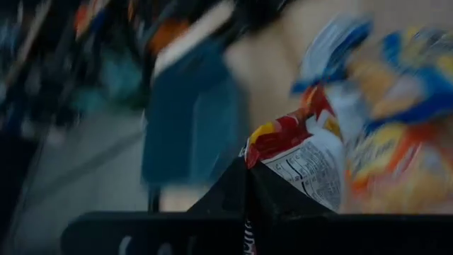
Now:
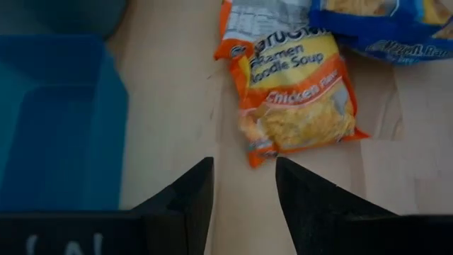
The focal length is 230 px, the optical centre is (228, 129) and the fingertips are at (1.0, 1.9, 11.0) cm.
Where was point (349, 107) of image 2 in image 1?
[444, 165]
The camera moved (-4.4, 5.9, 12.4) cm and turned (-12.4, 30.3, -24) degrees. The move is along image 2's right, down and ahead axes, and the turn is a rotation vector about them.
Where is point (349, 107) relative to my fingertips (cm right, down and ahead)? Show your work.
In image 1: (444, 165)
Lens distortion: small
With the camera's turn undone = (444, 165) rotated by (12.4, -30.3, 24) degrees = (266, 154)
Shift in x = 266 - 349 = -83 px
Pixels from centre = 266 - 228 = 38 px
Depth = (focal length × move right - pixels from centre × move ahead) / shift = (230 × (-4.4) - 38 × 12.4) / (-83) = (-1012 - 471.2) / (-83) = -1483.2 / (-83) = 17.9 cm
Right of the camera = (x - centre x) × depth / focal length = (349 - 228) × 17.9 / 230 = 9.4 cm
Down from the camera = (y - centre y) × depth / focal length = (107 - 129) × 17.9 / 230 = -1.7 cm
Offset = (right, down, depth) - fingertips = (9.4, -1.7, 17.9) - (1.0, 1.9, 11.0) = (8.4, -3.6, 6.9) cm
If I closed now, would that point be between the fingertips? no
